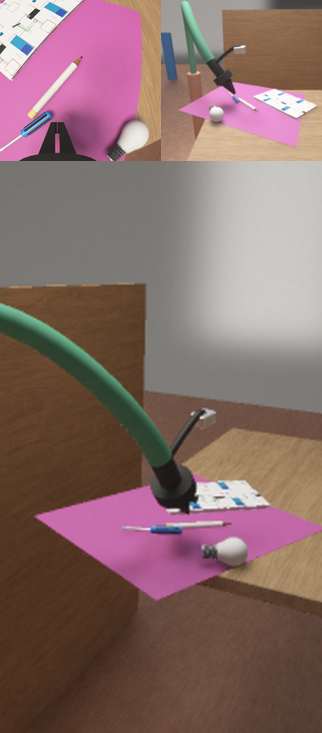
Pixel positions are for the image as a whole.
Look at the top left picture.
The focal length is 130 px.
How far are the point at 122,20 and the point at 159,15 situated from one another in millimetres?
128

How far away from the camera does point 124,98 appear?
0.739 feet

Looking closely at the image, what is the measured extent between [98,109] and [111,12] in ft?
0.655

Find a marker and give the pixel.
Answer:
[54,88]

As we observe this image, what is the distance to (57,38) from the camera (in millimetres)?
229

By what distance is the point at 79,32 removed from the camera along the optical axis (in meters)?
0.237

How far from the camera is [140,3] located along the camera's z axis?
0.274 m

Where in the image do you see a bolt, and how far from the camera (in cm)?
(15,25), 21.3 cm

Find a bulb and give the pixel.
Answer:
(130, 139)

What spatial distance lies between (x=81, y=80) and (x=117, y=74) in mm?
67

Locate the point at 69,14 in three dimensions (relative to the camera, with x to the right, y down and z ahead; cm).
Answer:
(-1.8, -13.2, 24.0)

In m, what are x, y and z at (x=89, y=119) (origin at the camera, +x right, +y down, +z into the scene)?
(0.017, 0.064, 0.212)

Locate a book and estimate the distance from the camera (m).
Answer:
[34,28], 0.219 m

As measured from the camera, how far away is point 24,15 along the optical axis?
0.222 meters

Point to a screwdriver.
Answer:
(31, 128)

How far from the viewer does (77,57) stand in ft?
0.747

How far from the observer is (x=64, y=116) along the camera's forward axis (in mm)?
208

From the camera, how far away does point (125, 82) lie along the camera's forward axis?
0.230m
